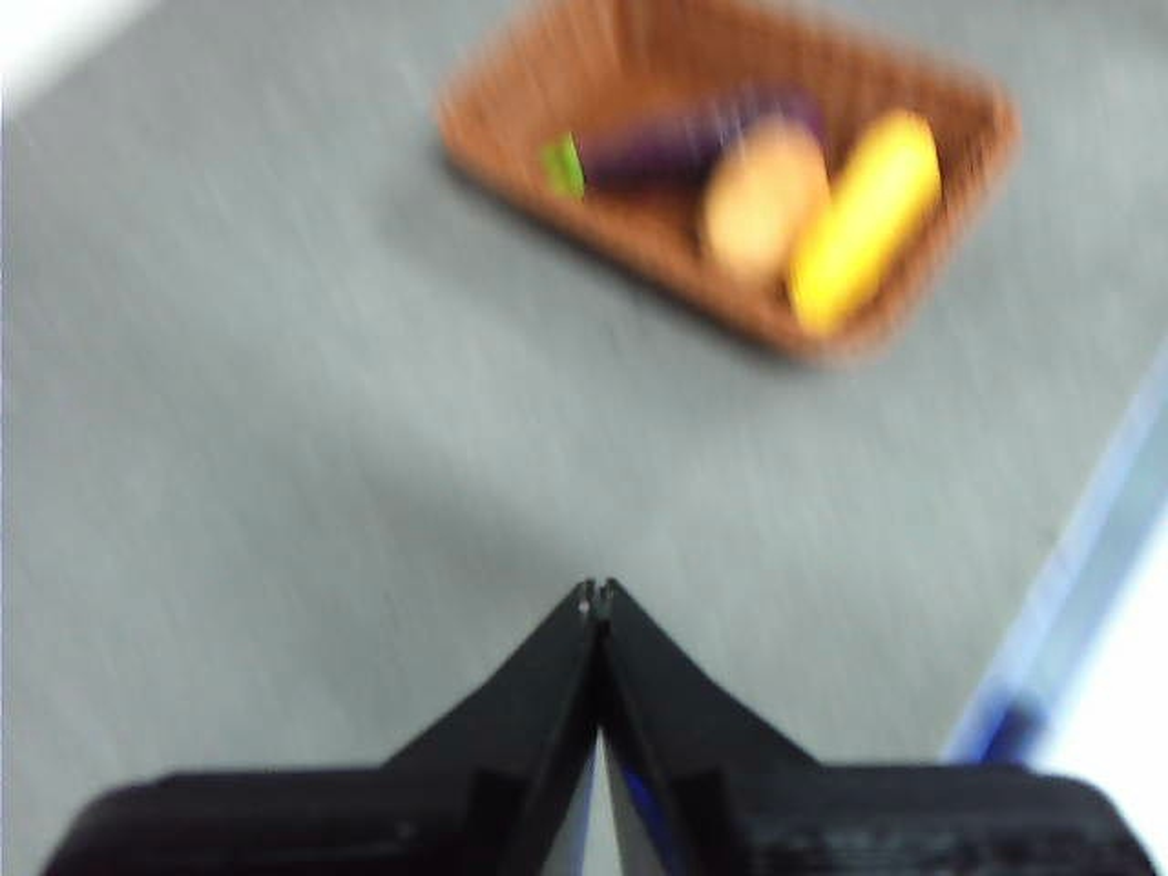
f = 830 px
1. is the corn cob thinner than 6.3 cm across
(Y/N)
Y
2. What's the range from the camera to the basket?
47.7 cm
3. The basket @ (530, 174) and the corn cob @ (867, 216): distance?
18.8 cm
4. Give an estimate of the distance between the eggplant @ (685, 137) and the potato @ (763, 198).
7.6 cm
